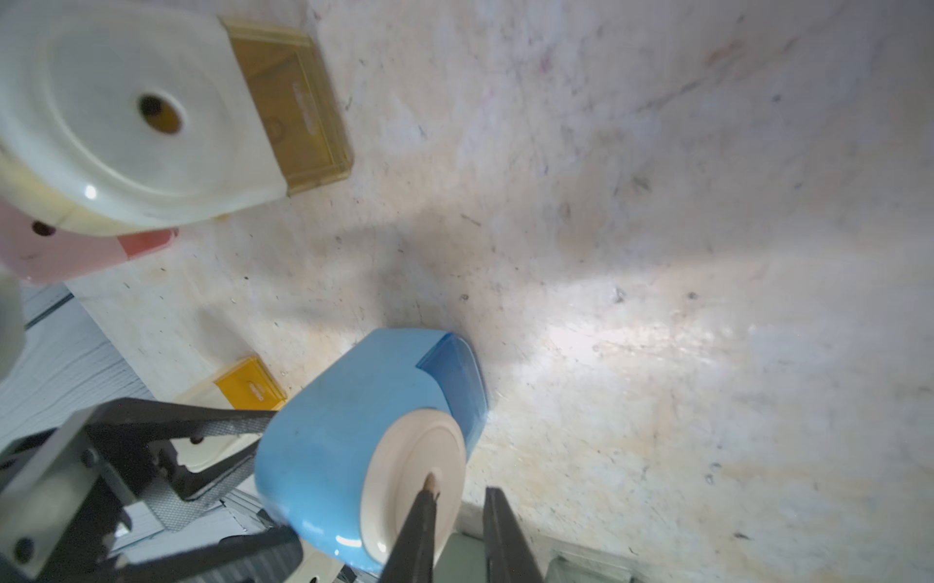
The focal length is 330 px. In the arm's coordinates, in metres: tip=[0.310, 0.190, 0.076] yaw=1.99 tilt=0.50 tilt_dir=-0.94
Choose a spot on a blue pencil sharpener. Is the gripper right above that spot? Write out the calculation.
Blue pencil sharpener: pixel (384, 421)
Spot straight below the gripper: (532, 355)
Offset right in the picture ≈ -0.035 m
Offset up in the picture ≈ -0.001 m
Picture right, in the arm's axes = (cos(yaw), sin(yaw)) = (cos(1.99), sin(1.99)) = (-0.407, 0.913)
Picture up, in the arm's axes = (-sin(yaw), cos(yaw)) = (-0.913, -0.407)
Move = offset right × picture right + offset up × picture up = -0.035 × (-0.407, 0.913) + (-0.001) × (-0.913, -0.407) = (0.015, -0.032) m
Goal = tip + move = (0.310, 0.190) + (0.015, -0.032) = (0.325, 0.158) m
Length of the move = √(0.015² + (-0.032)²) = 0.035 m
Lined up (within 0.02 m)? 0.035 ≥ 0.02, so no
